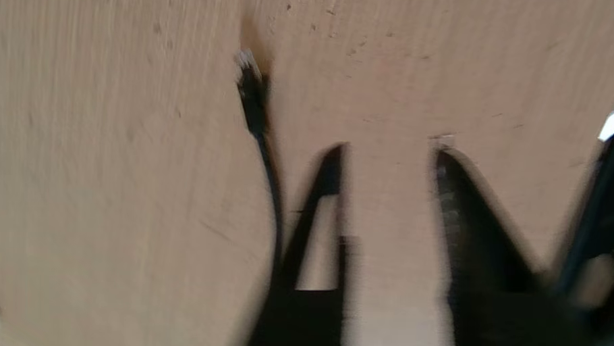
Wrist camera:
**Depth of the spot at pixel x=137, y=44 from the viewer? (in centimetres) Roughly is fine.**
25 cm.

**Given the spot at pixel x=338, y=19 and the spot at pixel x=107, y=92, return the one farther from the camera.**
The spot at pixel x=107, y=92.

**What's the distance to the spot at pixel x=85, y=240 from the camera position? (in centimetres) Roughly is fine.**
29 cm.

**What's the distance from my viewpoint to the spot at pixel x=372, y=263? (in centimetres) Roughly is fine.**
24 cm.

